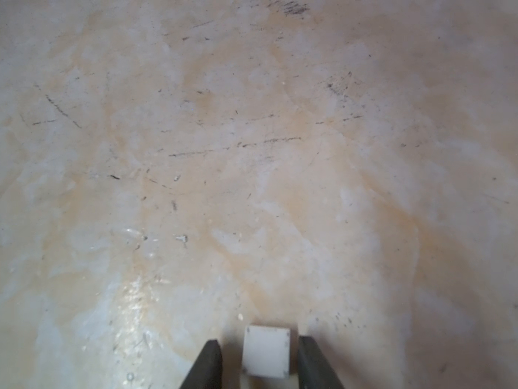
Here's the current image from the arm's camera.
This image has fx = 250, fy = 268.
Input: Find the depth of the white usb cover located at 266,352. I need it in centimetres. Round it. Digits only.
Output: 10
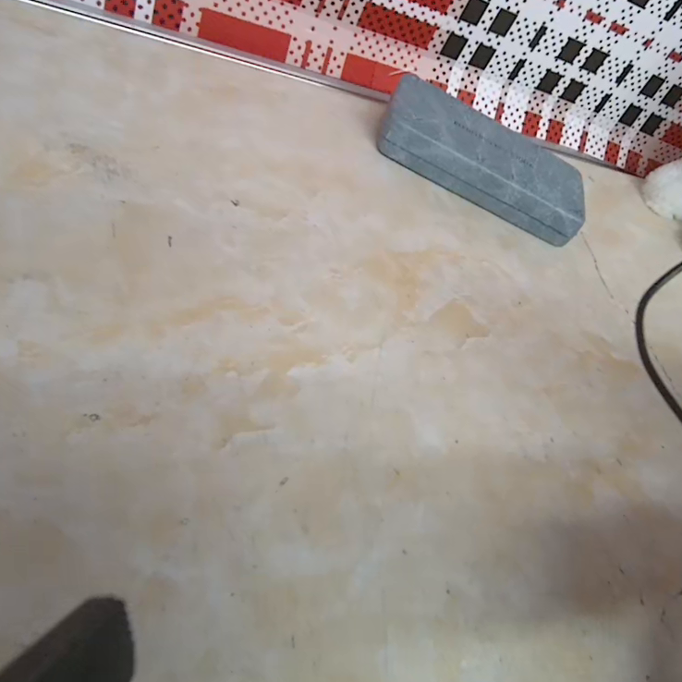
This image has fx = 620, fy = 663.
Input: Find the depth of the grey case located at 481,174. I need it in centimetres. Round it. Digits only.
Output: 44
